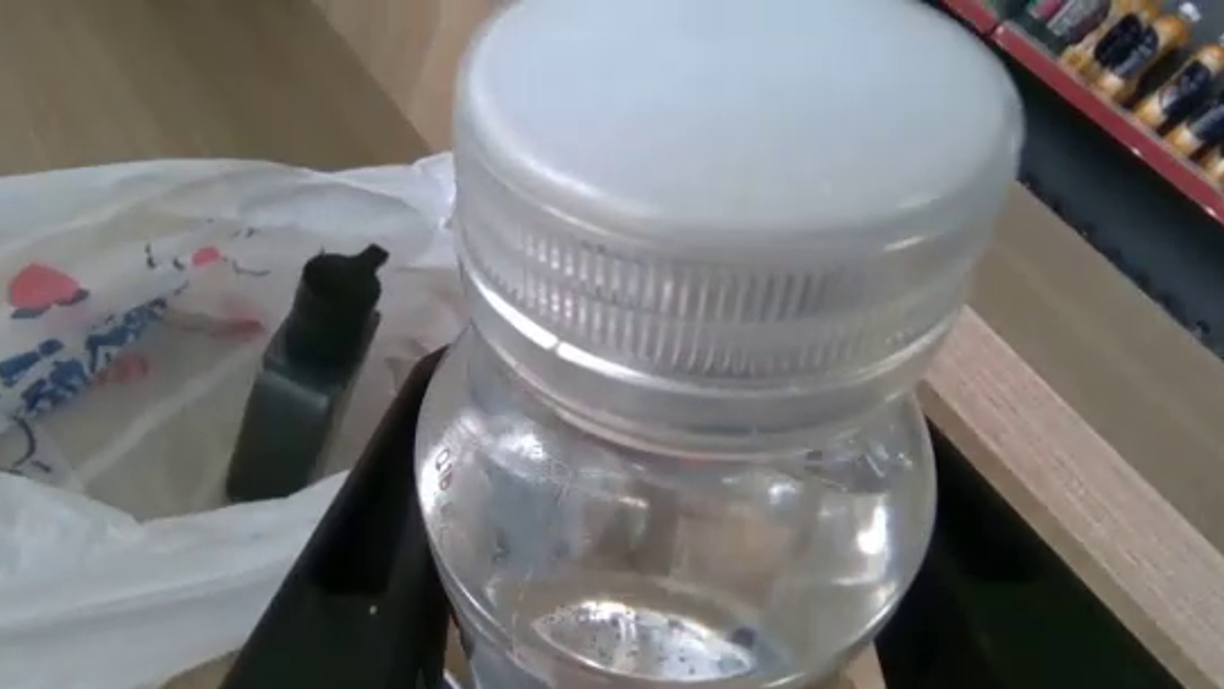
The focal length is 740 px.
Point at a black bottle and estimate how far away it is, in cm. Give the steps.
Location: (315, 353)
Endpoints: (265, 357), (349, 392)
Size in the image = √((349 − 265)² + (392 − 357)²) = 91 px
Actual size ≈ 3.5 cm
Depth = focal length × actual size / size in the image = 740 × 3.5 / 91 = 28.5 cm
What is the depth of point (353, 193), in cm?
37.0
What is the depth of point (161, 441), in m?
0.359
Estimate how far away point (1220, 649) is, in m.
0.197
